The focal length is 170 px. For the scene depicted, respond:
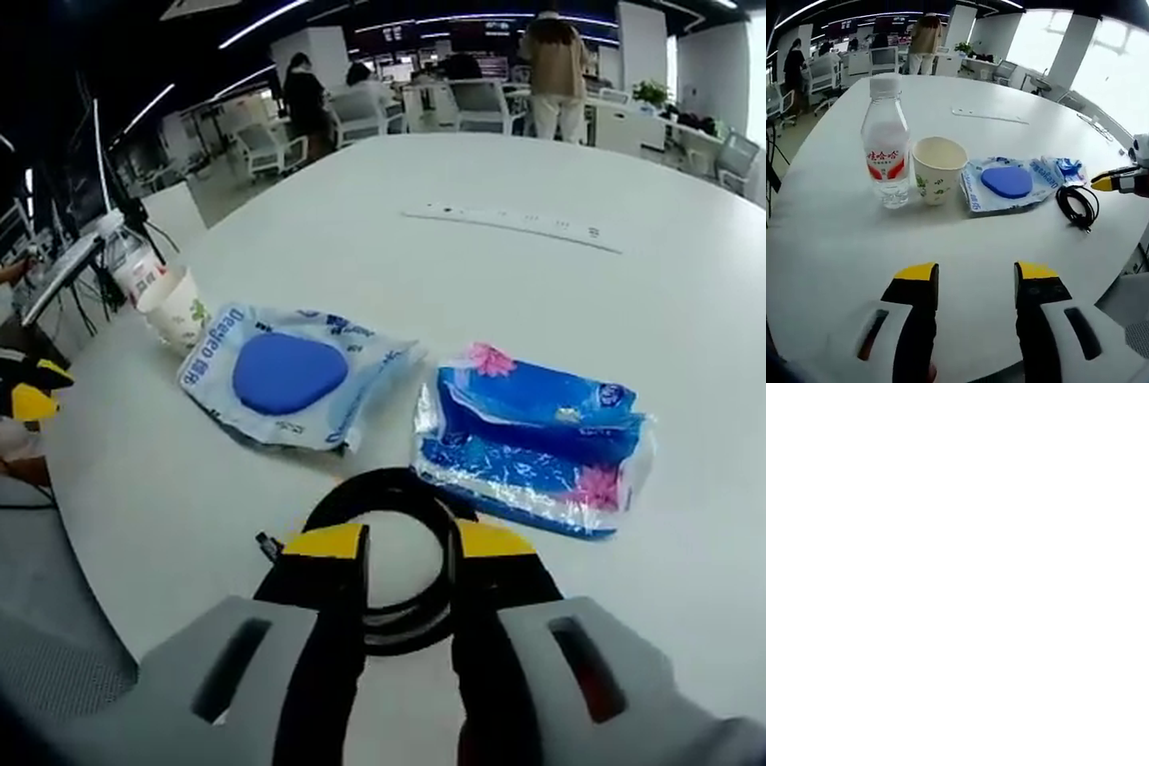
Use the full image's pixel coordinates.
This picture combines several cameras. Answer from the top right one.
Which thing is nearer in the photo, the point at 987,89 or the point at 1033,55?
the point at 987,89

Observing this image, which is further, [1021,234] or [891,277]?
[1021,234]

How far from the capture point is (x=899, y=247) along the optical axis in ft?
0.659

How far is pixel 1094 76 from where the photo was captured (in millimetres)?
1464

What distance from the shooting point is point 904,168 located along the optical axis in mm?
188

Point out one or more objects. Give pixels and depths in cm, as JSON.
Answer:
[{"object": "table", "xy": [836, 239], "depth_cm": 18.5}, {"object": "blue pouch", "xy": [1005, 182], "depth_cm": 29.5}]

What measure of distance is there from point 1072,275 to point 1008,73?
323.2cm

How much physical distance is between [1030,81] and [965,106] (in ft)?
9.338

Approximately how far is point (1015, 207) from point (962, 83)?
2.577 feet

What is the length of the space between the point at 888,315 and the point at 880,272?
14.1cm

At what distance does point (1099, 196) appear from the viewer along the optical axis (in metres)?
0.352

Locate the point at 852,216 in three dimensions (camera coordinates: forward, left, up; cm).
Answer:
(21.4, 15.7, -3.5)

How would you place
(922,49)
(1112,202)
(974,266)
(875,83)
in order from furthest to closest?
(922,49)
(1112,202)
(974,266)
(875,83)

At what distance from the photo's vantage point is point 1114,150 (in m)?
0.777

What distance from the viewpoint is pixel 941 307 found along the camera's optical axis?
16.0 centimetres

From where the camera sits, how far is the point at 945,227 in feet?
0.759

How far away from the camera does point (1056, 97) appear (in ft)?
4.065

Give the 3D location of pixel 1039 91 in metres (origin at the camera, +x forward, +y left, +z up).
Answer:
(2.379, -1.433, 1.820)
